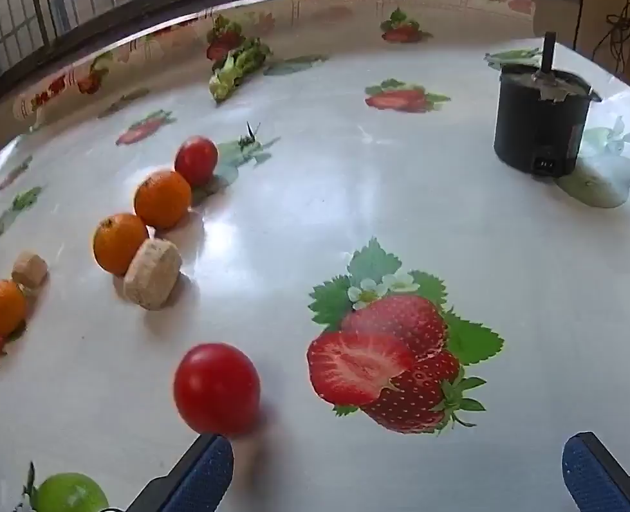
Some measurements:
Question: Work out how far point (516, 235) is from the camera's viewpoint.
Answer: 18.2 cm

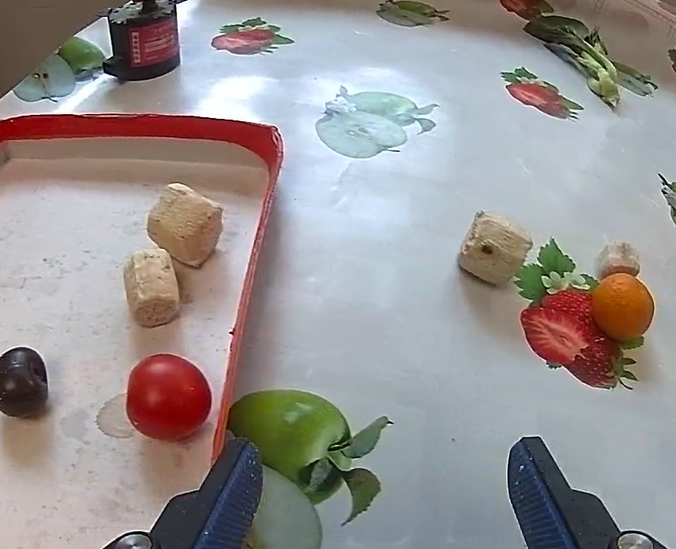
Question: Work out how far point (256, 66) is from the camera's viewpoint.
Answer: 38.5 cm

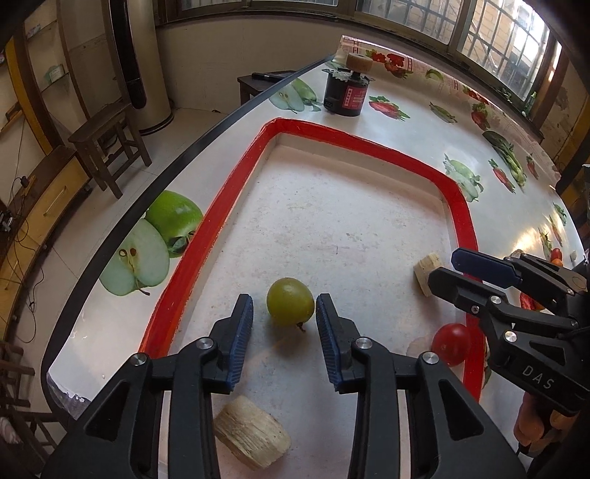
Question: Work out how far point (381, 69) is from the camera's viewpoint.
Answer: 39.0 cm

